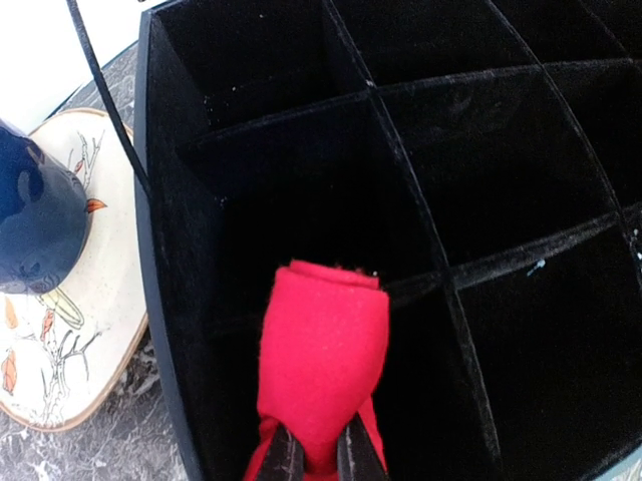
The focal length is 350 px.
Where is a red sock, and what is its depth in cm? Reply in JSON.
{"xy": [323, 356], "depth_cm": 7.5}
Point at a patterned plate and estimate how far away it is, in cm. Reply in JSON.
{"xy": [85, 331], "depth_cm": 15.7}
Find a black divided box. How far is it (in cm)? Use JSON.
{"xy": [421, 210], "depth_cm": 10.9}
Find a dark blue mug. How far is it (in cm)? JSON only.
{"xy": [35, 215], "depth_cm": 12.7}
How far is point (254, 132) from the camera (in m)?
0.127
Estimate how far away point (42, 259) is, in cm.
13.8
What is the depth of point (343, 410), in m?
0.074
